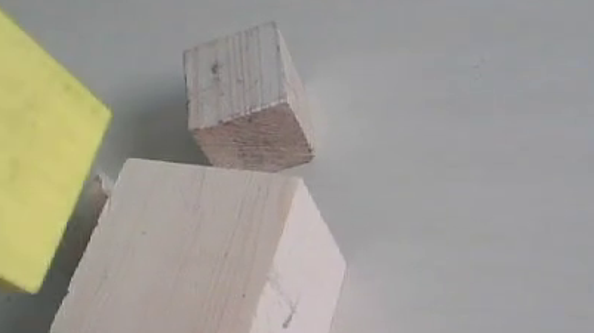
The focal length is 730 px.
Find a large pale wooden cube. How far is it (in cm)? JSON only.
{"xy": [202, 296], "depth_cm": 26.3}
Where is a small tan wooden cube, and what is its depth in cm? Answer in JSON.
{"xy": [248, 108], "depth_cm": 33.2}
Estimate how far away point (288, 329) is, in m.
0.28
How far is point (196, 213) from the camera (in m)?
0.28
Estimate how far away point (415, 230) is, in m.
0.34
